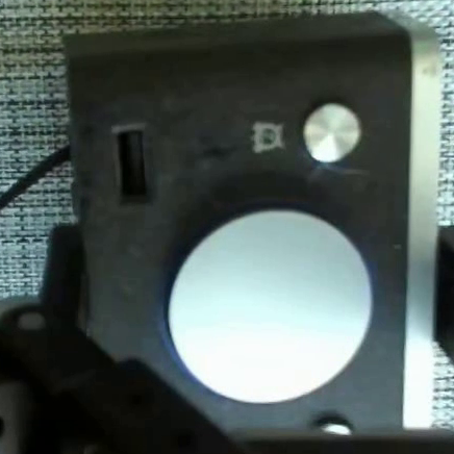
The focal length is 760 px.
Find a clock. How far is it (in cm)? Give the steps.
Pixel: (248, 83)
Edges: (79, 230), (436, 221)
Apparent size = sqrt((436 - 79)^2 + (230 - 221)^2) = 357 px
Real size: about 6.9 cm
Distance = focal length * real size / apparent size = 760 * 6.9 / 357 = 14.7 cm
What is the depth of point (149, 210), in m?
0.149
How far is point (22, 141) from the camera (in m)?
0.208
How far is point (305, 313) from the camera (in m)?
0.148
